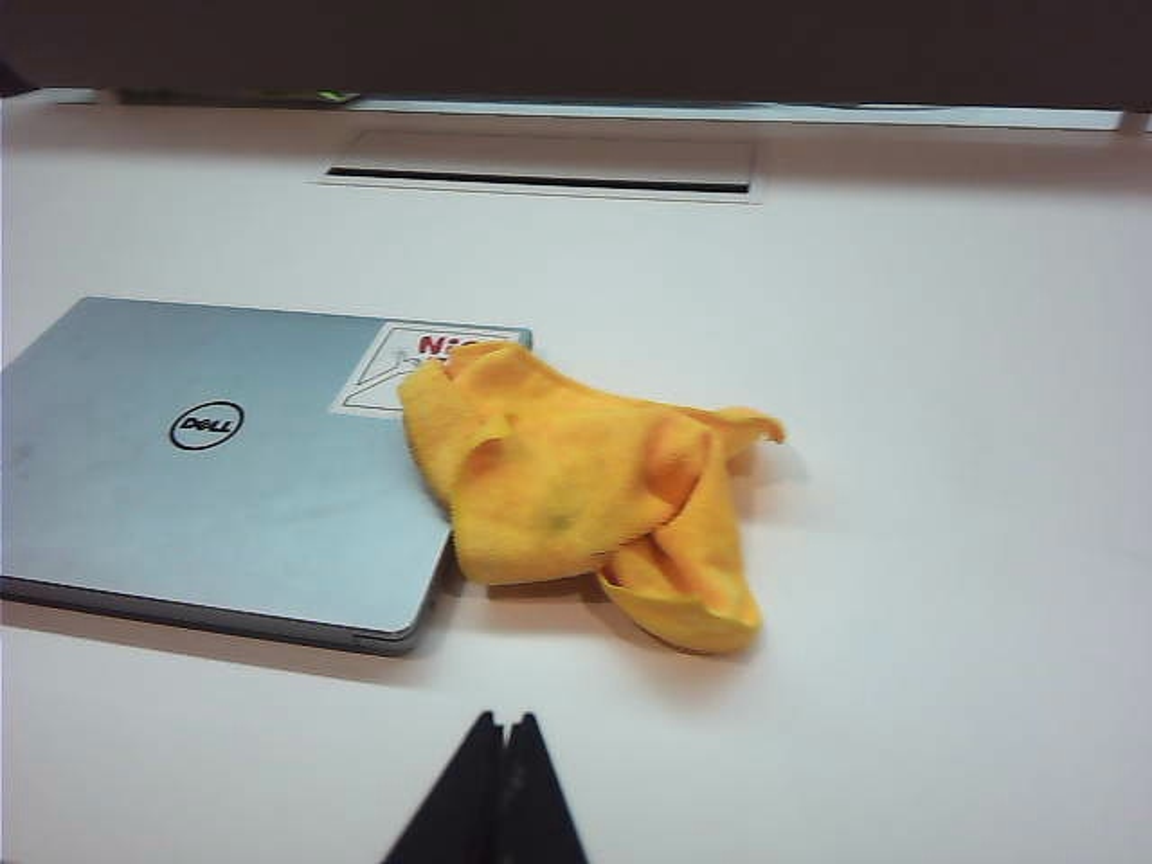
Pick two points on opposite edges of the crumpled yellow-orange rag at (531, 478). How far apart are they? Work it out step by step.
Physical size ≈ 16.6 cm
Endpoints: (409, 444), (740, 536)
Size in pixels = √((740 - 409)² + (536 - 444)²) = 344 px
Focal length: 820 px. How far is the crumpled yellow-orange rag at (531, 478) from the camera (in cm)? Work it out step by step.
Distance = focal length · physical size / size in pixels = 820 · 16.6 / 344 = 39.6 cm
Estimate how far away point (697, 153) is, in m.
0.717
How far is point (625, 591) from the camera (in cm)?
35.2
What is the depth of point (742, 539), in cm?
40.6
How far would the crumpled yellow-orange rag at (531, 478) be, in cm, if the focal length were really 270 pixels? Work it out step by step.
Distance = focal length · physical size / size in pixels = 270 · 16.6 / 344 = 13.0 cm
